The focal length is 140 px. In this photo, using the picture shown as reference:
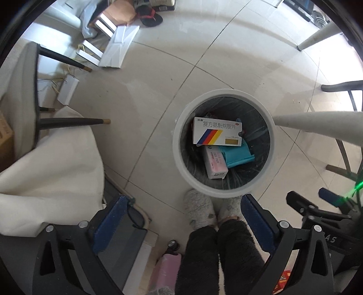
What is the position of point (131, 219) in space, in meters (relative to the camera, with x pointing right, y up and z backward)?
(-0.229, -0.289, -0.547)

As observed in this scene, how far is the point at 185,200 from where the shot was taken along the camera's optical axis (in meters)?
0.581

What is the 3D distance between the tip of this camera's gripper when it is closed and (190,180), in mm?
167

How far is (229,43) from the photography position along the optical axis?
1.579ft

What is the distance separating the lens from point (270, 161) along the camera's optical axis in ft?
0.913

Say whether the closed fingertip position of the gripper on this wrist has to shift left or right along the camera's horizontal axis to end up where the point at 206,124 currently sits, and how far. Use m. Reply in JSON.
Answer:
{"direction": "right", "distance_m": 0.059}

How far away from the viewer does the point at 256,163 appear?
0.326 m

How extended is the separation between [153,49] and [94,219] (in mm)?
708

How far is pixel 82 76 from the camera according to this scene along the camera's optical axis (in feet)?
1.793

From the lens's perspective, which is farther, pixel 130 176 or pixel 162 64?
pixel 130 176

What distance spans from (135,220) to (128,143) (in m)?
0.357

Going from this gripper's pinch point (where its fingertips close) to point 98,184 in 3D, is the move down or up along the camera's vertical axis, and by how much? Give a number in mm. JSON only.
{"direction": "down", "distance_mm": 70}

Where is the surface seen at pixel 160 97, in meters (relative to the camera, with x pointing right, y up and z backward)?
(-0.095, 0.250, -0.564)

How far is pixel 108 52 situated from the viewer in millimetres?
494

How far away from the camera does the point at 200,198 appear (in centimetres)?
54.3

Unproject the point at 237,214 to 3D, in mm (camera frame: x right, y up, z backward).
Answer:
(223, -242, -498)

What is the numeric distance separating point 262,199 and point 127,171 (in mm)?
692

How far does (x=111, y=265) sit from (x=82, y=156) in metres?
0.408

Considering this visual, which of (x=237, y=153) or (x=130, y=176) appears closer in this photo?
(x=237, y=153)

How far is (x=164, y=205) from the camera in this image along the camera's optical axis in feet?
2.131

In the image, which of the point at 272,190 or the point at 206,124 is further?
the point at 272,190

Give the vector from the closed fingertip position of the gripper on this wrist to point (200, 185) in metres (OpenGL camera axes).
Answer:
(0.040, -0.032, -0.171)

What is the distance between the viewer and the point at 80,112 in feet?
1.950

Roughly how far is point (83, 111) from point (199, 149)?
65.8 centimetres

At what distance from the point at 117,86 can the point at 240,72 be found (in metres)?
0.580
